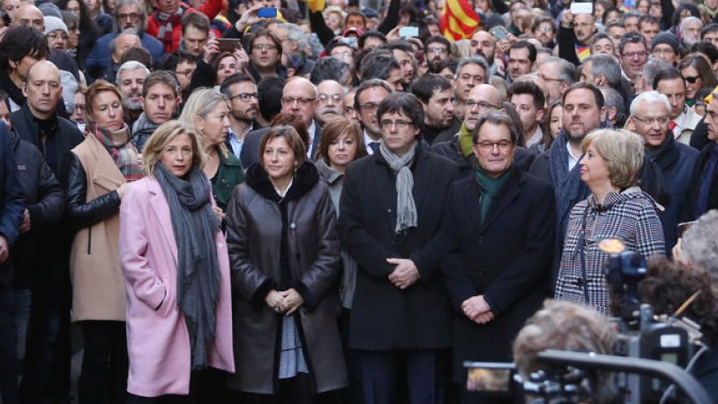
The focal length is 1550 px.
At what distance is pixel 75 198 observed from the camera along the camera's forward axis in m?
8.25

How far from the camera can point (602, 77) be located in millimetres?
11101

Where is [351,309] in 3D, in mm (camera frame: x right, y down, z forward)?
(-40, 573, 8296)

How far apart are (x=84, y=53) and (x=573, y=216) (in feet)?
23.8

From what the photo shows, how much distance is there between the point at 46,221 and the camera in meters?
8.06

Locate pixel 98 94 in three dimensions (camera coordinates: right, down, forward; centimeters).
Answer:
(-145, -59, 859)

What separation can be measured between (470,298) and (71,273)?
2.18 metres

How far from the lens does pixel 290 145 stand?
8.19 m

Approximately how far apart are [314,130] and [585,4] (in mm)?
6207

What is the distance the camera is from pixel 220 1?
629 inches

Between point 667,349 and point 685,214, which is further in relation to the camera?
point 685,214

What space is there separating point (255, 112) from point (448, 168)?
190 centimetres

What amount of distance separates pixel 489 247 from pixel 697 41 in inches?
281

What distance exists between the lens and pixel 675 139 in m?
9.44

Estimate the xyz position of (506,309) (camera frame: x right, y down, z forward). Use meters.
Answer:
(0.76, 0.55, 8.02)

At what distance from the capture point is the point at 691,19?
53.0 feet

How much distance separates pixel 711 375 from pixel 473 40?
10.5 metres

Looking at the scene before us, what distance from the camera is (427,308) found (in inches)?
322

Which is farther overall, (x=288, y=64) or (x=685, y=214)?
(x=288, y=64)

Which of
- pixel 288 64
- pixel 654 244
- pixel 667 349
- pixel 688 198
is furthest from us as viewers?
pixel 288 64

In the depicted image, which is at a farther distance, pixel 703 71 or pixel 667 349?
pixel 703 71

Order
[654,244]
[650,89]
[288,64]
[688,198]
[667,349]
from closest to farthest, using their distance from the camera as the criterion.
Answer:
[667,349] < [654,244] < [688,198] < [650,89] < [288,64]

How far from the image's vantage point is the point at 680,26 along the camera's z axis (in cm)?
1667
